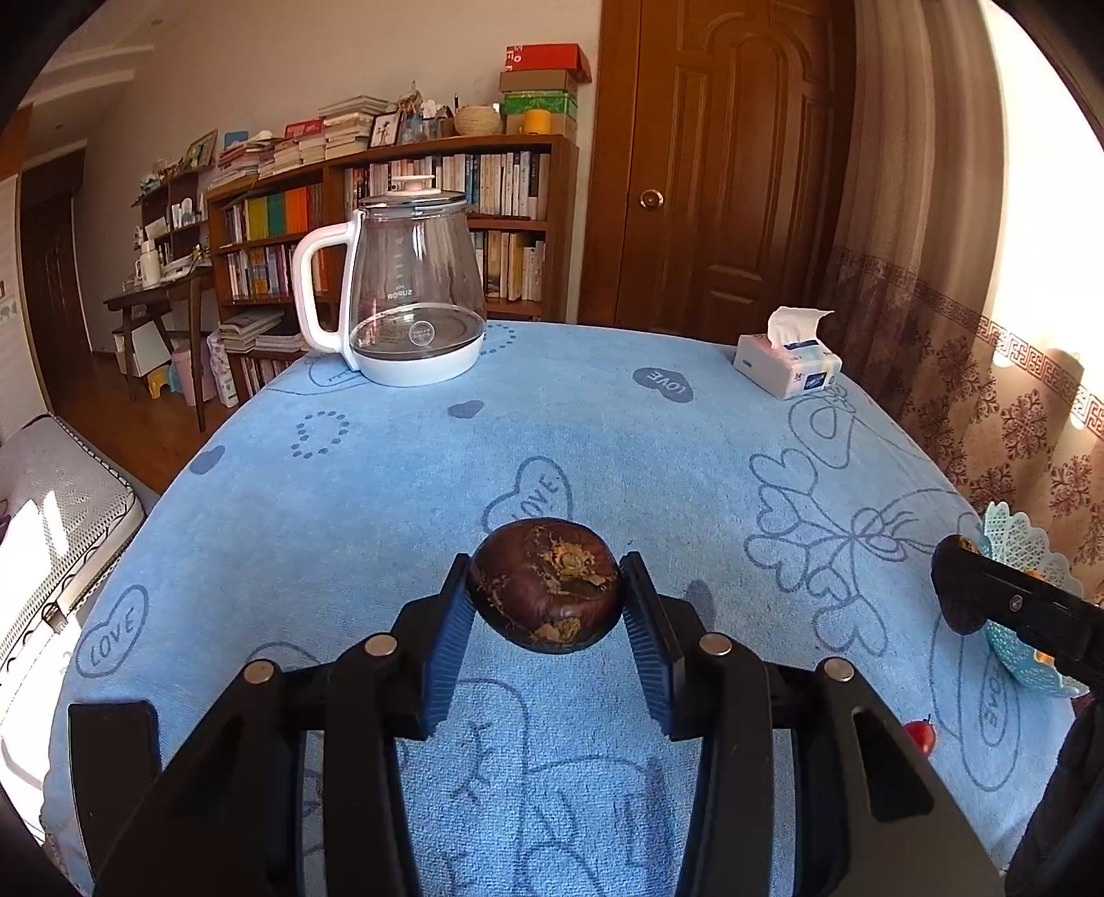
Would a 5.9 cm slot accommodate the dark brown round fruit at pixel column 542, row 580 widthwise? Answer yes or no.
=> yes
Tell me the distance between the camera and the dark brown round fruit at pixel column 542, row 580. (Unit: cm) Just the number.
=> 9.9
